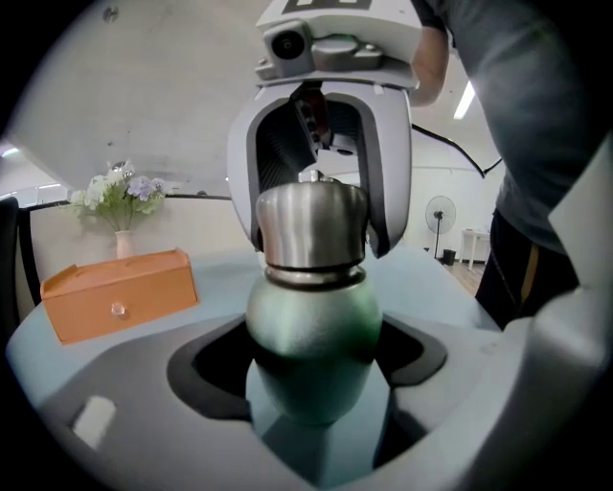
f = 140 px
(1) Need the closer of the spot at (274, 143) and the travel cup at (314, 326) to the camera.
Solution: travel cup at (314, 326)
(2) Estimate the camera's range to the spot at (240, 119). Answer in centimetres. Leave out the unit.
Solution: 7.1
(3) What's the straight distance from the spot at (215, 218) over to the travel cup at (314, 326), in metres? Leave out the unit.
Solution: 0.675
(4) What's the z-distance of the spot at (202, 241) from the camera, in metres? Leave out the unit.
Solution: 0.537
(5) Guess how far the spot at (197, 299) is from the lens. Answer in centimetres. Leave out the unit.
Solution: 20.1
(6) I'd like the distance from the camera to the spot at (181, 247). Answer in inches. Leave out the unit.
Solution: 18.1
